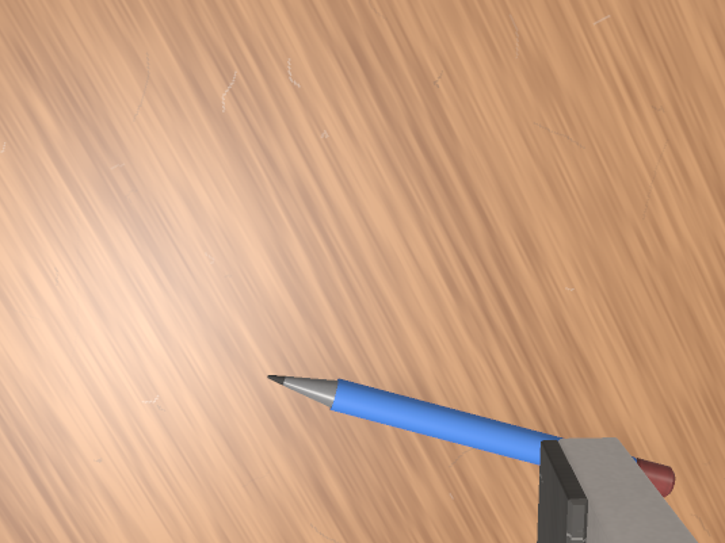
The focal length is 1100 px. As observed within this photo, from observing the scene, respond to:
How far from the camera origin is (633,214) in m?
0.25

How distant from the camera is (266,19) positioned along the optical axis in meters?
0.24

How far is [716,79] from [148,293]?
0.14 metres

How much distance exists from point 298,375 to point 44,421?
0.06 metres

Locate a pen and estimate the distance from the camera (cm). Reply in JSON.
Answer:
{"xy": [443, 421], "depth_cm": 25.4}

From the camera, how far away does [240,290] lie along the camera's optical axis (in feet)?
0.83

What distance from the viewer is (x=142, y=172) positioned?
0.25m

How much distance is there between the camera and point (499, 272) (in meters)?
0.25

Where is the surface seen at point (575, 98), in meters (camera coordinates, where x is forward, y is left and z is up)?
(0.242, -0.046, 0.038)

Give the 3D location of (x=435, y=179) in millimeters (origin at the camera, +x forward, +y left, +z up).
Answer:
(247, -16, 21)

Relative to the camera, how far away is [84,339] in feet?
0.84

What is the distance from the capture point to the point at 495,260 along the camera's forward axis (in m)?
0.25

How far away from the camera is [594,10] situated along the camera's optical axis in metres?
0.24

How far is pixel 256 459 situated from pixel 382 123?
8.6cm
